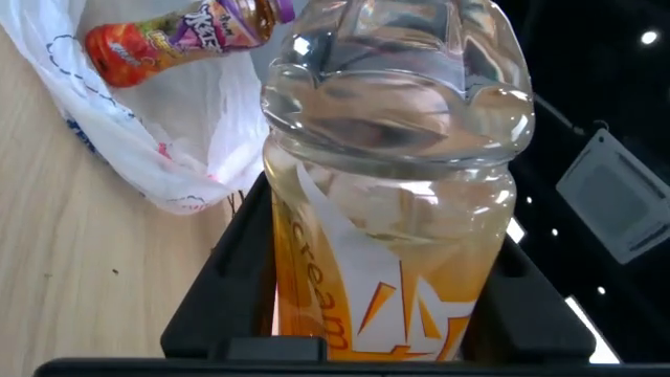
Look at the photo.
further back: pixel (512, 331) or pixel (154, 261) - Pixel (154, 261).
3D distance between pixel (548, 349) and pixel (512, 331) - 0.6 centimetres.
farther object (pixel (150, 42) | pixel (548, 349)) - Pixel (150, 42).
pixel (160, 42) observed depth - 36.0 centimetres.
